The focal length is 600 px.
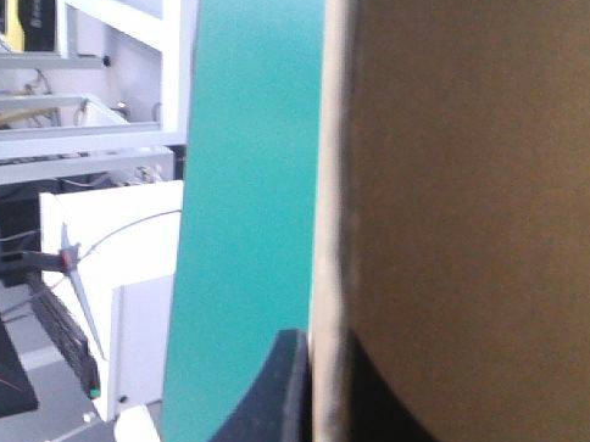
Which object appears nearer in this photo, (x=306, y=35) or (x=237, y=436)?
(x=237, y=436)

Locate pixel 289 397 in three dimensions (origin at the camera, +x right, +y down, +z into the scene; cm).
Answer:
(-0.1, 2.6, 8.9)

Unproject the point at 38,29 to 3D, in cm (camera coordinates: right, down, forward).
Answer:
(-101.8, -76.3, 243.9)

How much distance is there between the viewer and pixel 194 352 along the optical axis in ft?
2.01

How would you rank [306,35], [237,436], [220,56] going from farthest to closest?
[220,56]
[306,35]
[237,436]

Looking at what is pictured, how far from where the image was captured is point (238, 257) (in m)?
0.50

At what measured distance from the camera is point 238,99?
0.45 meters

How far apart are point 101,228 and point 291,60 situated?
944 millimetres

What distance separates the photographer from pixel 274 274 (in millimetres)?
462

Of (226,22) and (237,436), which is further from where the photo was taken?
(226,22)

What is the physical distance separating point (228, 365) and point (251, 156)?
0.687 feet

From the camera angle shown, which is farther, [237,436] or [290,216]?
[290,216]

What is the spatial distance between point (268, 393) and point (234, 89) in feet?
1.27

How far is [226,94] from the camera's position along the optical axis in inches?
18.34

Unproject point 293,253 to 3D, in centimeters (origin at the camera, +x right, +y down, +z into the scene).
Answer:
(-0.1, 2.4, 43.6)

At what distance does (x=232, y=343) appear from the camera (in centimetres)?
54.2

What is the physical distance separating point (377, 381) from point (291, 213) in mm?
336

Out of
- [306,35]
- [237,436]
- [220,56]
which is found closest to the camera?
[237,436]

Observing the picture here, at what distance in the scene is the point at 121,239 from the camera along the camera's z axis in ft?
4.05

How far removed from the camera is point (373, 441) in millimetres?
77

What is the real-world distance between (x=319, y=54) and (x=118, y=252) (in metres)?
0.93

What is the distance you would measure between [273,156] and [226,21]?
0.11 meters

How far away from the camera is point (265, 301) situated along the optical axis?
1.580 feet
